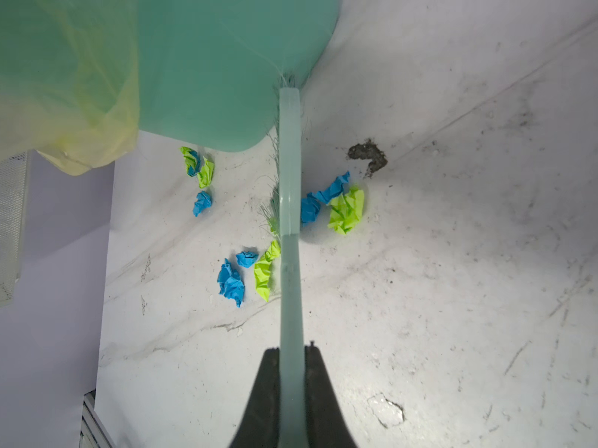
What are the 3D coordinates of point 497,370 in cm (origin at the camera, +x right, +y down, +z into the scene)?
(11.0, 7.6, 14.7)

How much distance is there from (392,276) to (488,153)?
3.59 inches

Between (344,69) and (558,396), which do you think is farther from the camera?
(344,69)

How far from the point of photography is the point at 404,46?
0.180 meters

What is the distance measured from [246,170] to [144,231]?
9.73 inches

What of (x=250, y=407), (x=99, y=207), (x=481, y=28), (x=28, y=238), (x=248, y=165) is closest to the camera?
(x=250, y=407)

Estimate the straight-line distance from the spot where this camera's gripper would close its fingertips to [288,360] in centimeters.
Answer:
1.7

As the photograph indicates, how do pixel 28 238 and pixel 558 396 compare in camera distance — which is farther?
pixel 28 238

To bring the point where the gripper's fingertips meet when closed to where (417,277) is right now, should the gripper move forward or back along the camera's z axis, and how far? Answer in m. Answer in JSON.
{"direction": "forward", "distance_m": 0.076}

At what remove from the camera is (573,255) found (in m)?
0.131

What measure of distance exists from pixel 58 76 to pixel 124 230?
0.410 metres

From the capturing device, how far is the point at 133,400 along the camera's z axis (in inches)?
15.67

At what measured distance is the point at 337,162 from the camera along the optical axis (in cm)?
20.8

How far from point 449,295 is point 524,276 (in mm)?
38

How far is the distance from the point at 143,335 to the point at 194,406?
0.487 feet

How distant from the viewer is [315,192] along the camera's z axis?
21.9cm

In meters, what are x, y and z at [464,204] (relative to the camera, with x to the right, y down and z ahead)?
(0.100, -0.012, 0.157)

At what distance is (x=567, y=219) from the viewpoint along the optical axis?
13.3 cm

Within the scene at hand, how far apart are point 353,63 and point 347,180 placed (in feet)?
0.294

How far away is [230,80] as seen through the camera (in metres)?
0.178

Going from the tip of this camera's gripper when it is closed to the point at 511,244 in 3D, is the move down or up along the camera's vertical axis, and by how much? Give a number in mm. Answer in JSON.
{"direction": "up", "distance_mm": 37}

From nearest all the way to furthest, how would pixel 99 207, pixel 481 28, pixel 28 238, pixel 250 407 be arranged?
pixel 250 407 → pixel 481 28 → pixel 28 238 → pixel 99 207

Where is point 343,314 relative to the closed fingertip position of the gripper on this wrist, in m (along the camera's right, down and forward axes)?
(0.039, 0.018, 0.104)

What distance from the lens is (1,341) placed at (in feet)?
1.401

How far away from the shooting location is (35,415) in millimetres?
476

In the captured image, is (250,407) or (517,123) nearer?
(250,407)

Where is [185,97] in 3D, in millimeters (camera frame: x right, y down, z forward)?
(-78, -82, 168)
